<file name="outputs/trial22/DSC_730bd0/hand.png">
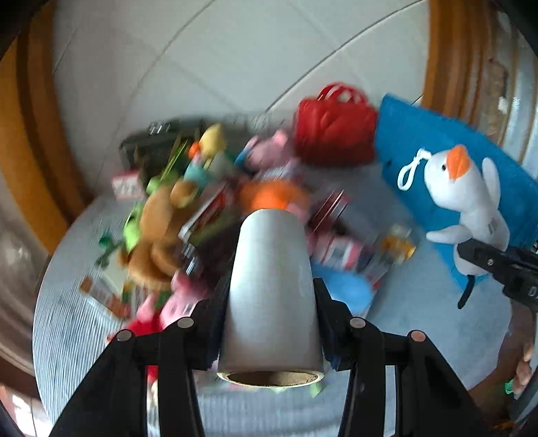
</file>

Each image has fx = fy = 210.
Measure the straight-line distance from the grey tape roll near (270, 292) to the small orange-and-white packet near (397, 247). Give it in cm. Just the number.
44.3
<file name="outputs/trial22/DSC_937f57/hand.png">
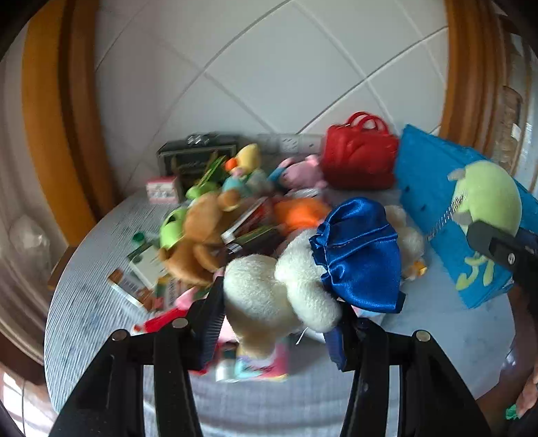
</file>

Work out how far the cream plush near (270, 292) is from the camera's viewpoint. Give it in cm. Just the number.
8.5
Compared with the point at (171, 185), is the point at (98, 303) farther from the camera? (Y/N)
N
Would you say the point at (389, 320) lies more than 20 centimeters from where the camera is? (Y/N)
Y
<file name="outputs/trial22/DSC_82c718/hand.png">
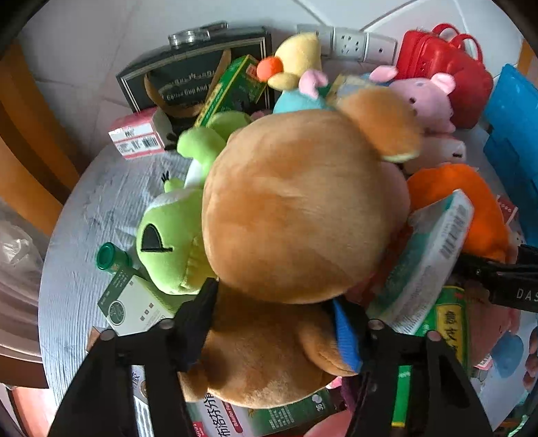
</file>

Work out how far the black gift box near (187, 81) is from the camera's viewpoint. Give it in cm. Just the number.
28.3
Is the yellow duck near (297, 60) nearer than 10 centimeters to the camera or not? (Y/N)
N
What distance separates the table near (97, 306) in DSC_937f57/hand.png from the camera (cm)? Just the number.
33.2
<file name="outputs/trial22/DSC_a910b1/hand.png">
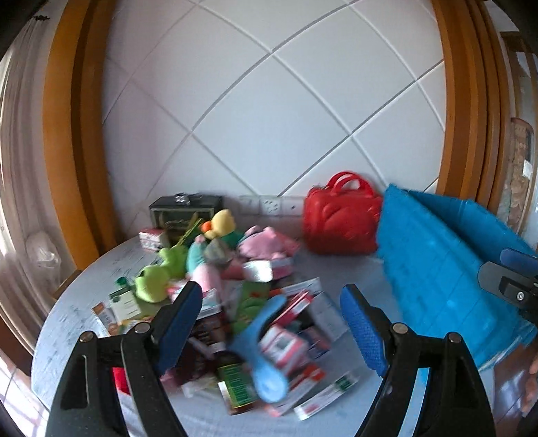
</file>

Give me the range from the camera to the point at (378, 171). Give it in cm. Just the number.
75.0
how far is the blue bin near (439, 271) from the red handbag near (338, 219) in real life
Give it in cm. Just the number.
39.7
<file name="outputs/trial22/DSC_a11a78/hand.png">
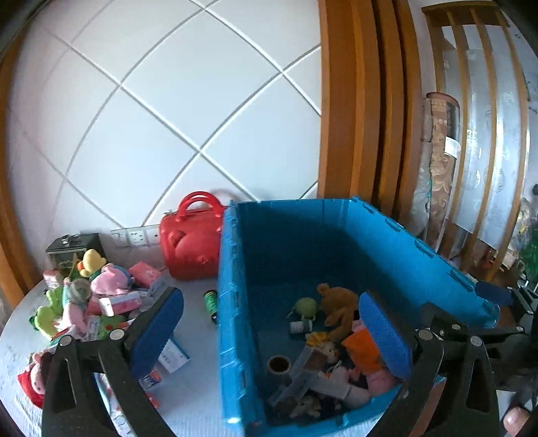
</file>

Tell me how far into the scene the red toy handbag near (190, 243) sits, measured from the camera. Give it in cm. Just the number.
63.3
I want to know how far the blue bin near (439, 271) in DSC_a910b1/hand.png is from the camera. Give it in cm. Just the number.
29.1
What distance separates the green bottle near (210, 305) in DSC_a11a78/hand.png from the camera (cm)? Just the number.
55.7
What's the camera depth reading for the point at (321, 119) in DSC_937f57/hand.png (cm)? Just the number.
71.8
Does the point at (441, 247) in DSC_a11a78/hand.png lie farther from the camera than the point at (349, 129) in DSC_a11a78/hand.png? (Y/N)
Y
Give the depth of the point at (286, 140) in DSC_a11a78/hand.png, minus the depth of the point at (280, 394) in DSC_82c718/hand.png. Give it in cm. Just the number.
67.6
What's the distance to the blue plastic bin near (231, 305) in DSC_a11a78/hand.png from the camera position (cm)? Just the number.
23.1
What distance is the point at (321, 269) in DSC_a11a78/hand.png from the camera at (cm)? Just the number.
72.1
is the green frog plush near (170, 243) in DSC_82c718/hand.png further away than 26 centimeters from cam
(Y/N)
N
